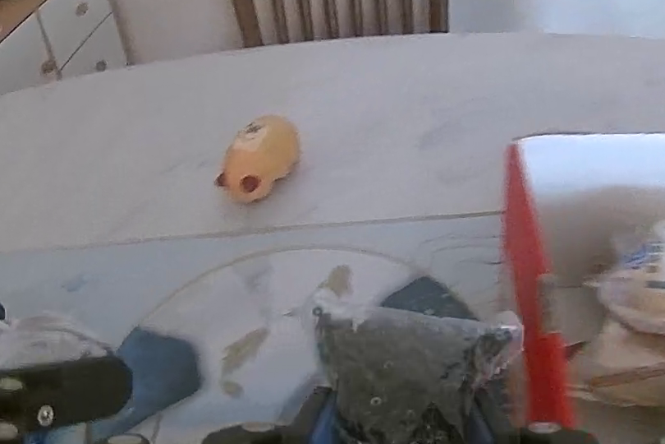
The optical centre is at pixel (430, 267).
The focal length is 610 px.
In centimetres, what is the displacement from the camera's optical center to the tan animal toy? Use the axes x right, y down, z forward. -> (-10.4, -7.1, 42.1)
